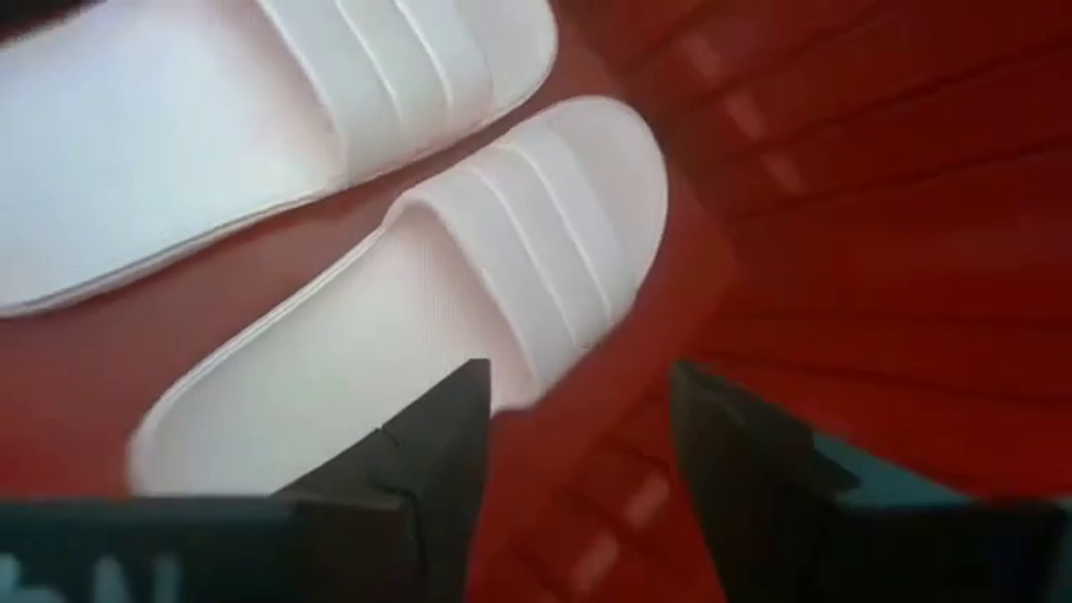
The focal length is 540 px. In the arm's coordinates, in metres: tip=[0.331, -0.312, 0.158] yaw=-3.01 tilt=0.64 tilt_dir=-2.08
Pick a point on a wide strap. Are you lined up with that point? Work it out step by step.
Wide strap: at (389, 56)
Where the gripper would land if lowered straight down: (424, 384)
Gap right in the image ≈ -0.030 m
Gap up in the image ≈ 0.120 m
Image right, in the arm's axes = (cos(yaw), sin(yaw)) = (cos(-3.01), sin(-3.01)) = (-0.991, -0.131)
Image up, in the arm's axes = (-sin(yaw), cos(yaw)) = (0.131, -0.991)
Move = gap right × image right + gap up × image up = -0.030 × (-0.991, -0.131) + 0.120 × (0.131, -0.991) = (0.045, -0.115) m
Goal = tip + move = (0.331, -0.312) + (0.045, -0.115) = (0.376, -0.427) m
Length of the move = √(0.045² + (-0.115)²) = 0.123 m
Lined up (within 0.02 m)? 0.123 ≥ 0.02, so no
